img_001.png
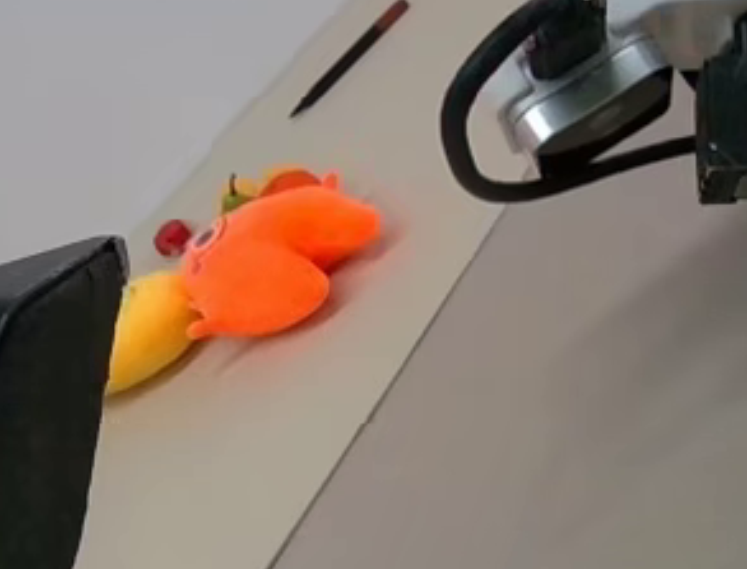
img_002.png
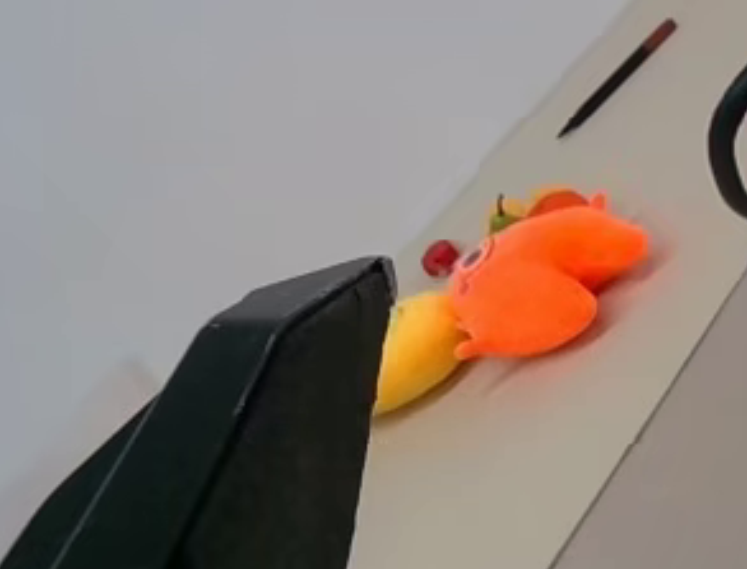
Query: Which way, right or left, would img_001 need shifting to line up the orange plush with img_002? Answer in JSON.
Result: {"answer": "right"}
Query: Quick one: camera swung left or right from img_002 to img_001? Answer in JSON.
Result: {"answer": "right"}
